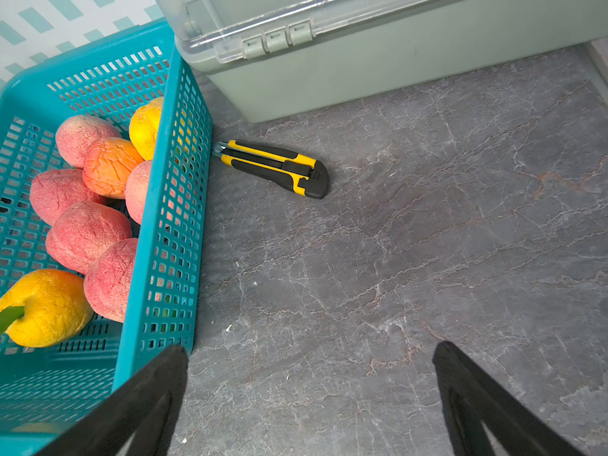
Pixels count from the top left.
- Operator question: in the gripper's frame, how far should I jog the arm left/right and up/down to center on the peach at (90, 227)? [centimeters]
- left by 22.6 cm, down by 3.4 cm
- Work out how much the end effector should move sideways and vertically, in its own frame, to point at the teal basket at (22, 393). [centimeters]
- left by 25.4 cm, down by 14.0 cm
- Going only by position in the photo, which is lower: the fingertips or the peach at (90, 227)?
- the fingertips
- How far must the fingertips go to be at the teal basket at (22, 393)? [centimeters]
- about 29.8 cm
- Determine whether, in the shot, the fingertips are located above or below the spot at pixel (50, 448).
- above
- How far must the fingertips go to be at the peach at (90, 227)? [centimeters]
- about 28.3 cm
